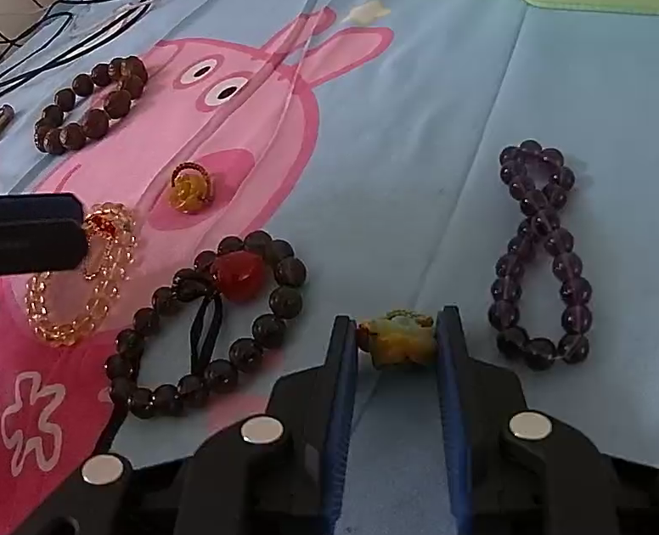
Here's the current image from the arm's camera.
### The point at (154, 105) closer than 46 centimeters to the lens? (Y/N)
Y.

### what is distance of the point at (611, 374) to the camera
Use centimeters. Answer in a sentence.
In this image, the depth of the point at (611, 374) is roughly 11 centimeters.

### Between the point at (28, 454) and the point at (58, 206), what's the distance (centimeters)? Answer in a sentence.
A straight line from the point at (28, 454) to the point at (58, 206) would be 9 centimeters long.

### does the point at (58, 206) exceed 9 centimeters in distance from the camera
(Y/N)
Y.

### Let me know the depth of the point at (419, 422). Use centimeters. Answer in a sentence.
Along the camera's viewing axis, the point at (419, 422) is 12 centimeters out.

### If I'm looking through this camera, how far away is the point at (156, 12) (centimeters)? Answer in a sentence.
The distance between the lens and the point at (156, 12) is 42 centimeters.

